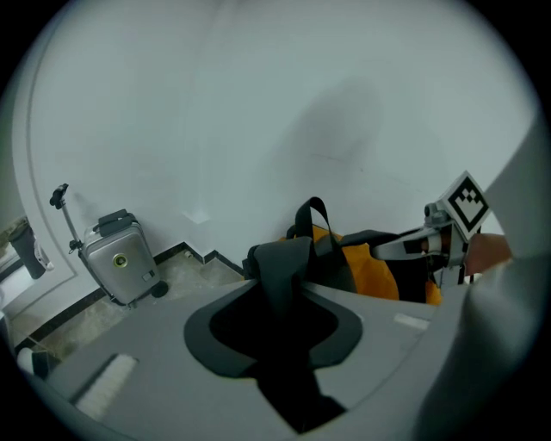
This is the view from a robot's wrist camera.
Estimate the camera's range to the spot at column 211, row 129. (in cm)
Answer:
63.8 cm
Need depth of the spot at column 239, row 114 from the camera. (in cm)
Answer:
54.2 cm
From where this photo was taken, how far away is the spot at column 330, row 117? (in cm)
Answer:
40.2 cm
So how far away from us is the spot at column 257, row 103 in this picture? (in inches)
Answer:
19.2 in
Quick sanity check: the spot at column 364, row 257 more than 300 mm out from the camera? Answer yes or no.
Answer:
yes
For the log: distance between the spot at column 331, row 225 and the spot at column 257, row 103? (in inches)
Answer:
26.1 in
